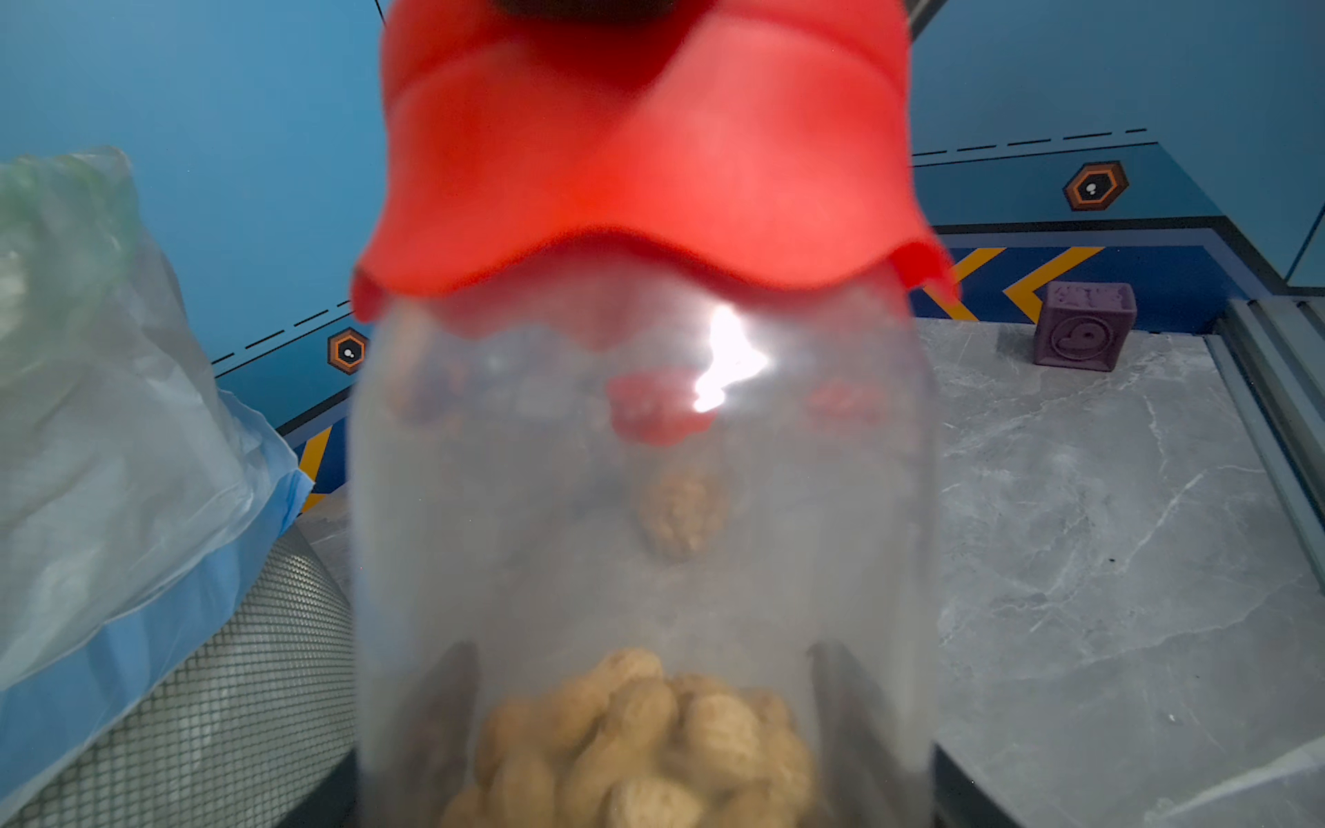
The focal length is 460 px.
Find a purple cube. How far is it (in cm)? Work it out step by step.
Location: (1087, 317)
Endpoints: (1081, 367), (1090, 283)
Span in the image = √((1090 - 1081)² + (367 - 283)²) = 84 px
Actual span ≈ 7.1 cm
Distance = focal length · actual span / span in the image = 460 · 7.1 / 84 = 38.9 cm
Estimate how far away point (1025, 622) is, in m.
0.26
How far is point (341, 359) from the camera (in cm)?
50.3
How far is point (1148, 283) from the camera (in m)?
0.47
